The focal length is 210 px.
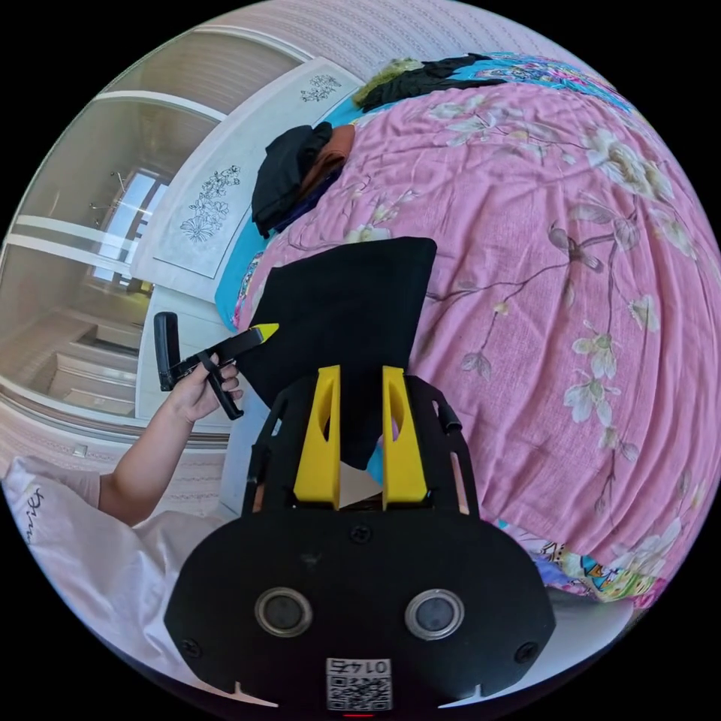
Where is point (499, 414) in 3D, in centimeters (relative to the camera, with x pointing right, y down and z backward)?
(9.2, 3.0, -12.3)

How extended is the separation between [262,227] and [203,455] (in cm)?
139.4

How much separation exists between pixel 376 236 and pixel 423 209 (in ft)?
0.21

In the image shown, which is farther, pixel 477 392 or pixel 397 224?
pixel 397 224

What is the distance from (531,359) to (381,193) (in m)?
0.28

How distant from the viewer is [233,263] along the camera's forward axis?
703 mm

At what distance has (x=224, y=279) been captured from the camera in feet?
2.42

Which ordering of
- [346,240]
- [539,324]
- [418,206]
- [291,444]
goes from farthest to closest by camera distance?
[346,240] → [418,206] → [539,324] → [291,444]

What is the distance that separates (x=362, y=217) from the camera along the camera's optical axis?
242mm

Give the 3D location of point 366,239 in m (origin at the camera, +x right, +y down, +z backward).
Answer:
(0.004, -0.156, -0.229)

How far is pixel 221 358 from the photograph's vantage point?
24.5cm

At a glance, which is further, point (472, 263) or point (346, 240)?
point (346, 240)

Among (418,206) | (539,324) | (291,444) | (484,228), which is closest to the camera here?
(291,444)

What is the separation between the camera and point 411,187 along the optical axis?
0.662ft

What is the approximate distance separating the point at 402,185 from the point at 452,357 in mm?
238

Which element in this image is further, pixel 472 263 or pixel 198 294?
pixel 198 294

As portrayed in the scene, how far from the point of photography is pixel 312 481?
6.2cm

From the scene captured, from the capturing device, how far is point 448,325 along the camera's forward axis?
0.16 metres

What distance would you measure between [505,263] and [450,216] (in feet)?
0.25

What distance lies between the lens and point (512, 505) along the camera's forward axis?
0.10 m

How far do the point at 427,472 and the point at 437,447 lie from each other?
1.2 centimetres

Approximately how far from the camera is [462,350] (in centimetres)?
14.7

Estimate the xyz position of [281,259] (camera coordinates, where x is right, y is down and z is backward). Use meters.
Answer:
(-0.169, -0.226, -0.384)
